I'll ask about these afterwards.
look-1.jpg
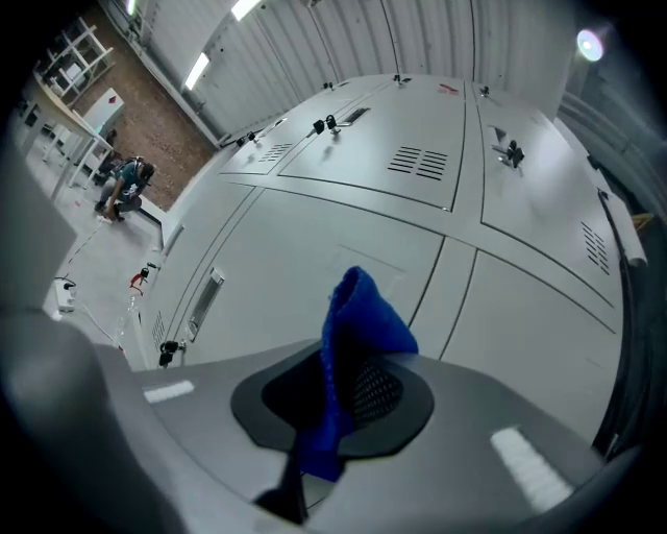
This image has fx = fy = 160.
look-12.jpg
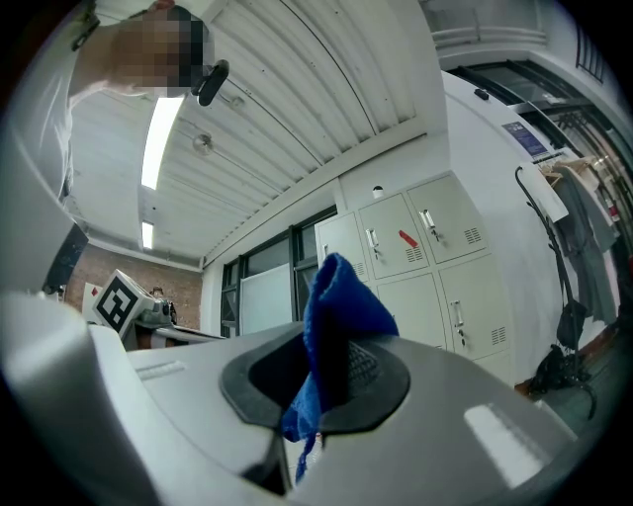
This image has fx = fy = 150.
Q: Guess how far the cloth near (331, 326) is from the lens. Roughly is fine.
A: 9 centimetres.
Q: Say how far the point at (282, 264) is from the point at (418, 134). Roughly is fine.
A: 240 centimetres.
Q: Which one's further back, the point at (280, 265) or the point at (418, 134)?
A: The point at (280, 265).
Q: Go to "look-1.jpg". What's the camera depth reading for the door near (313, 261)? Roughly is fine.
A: 15 centimetres.
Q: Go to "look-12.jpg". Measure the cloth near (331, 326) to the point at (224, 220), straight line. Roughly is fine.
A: 279 centimetres.
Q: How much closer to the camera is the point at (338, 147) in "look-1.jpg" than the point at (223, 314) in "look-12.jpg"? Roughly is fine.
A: 263 centimetres.
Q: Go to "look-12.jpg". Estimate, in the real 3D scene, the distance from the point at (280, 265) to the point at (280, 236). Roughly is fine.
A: 47 centimetres.
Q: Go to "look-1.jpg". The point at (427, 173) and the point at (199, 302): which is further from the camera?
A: The point at (199, 302).
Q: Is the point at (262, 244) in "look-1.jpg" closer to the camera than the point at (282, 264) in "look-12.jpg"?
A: Yes.
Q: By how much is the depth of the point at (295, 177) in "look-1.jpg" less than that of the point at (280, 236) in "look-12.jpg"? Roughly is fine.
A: 217 centimetres.
